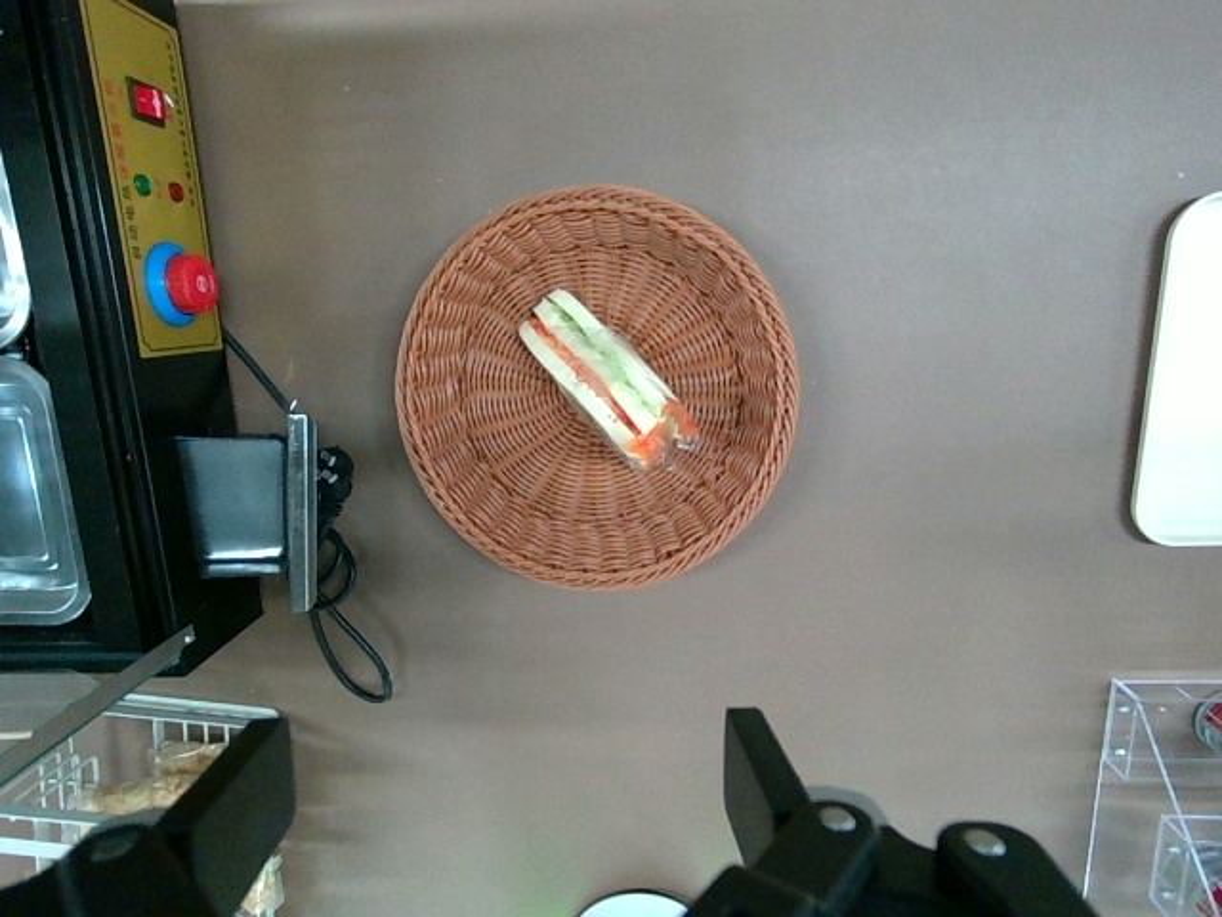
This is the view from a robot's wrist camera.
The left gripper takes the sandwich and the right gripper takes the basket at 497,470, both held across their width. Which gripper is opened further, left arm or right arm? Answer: right arm
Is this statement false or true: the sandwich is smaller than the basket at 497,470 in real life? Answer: true
